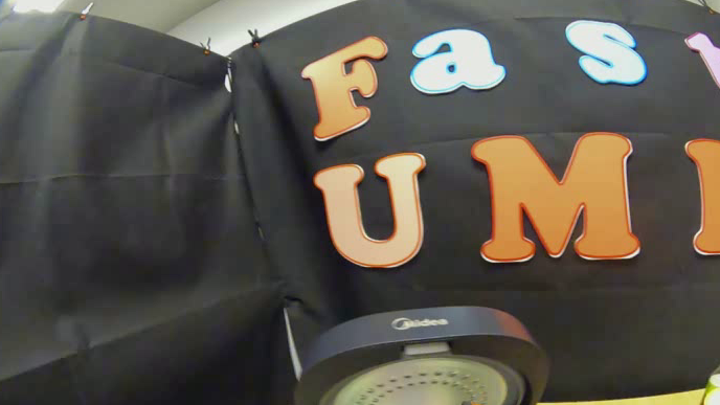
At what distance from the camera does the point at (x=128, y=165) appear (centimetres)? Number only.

68.3

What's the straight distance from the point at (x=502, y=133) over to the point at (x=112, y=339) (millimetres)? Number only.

974

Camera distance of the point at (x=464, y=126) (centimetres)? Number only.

75.3

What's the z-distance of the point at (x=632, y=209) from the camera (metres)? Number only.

0.541

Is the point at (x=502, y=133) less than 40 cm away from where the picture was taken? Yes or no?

No

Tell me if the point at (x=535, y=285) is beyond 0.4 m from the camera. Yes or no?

Yes

